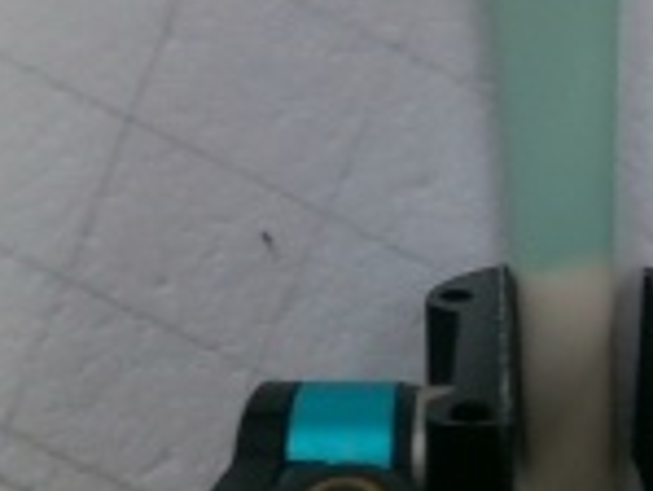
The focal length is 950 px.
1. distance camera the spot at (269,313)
The depth is 11.1 cm.
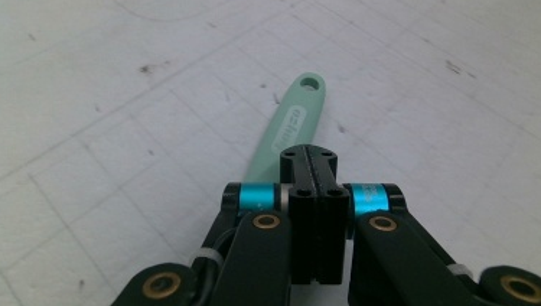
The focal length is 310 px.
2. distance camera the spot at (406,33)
The depth is 16.7 cm.
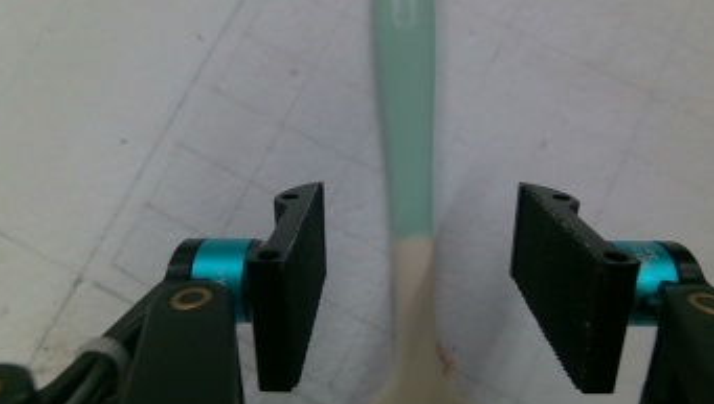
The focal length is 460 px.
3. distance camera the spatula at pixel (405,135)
The depth is 13.5 cm.
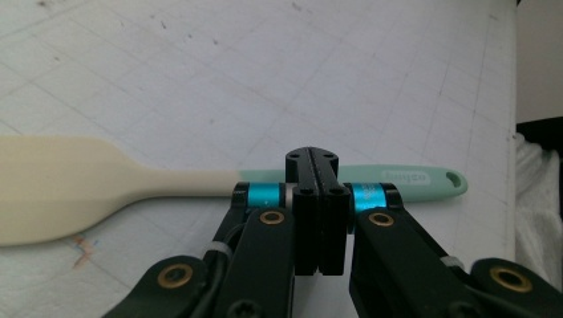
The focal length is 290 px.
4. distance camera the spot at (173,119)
The depth is 12.9 cm.
